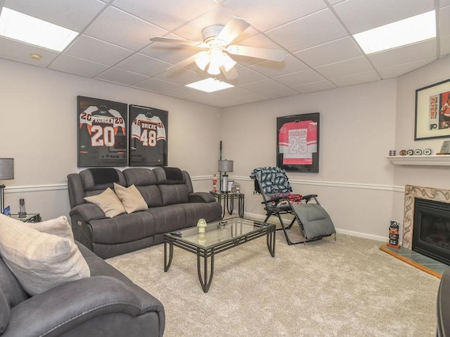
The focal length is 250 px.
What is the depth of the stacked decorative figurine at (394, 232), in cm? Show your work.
Endpoints: (395, 221), (393, 247)
Physical size ≈ 36.9 cm
Size in the image = √((395 - 393)² + (247 - 221)²) = 26 px
Depth = focal length · physical size / size in the image = 250 · 36.9 / 26 = 354.8 cm
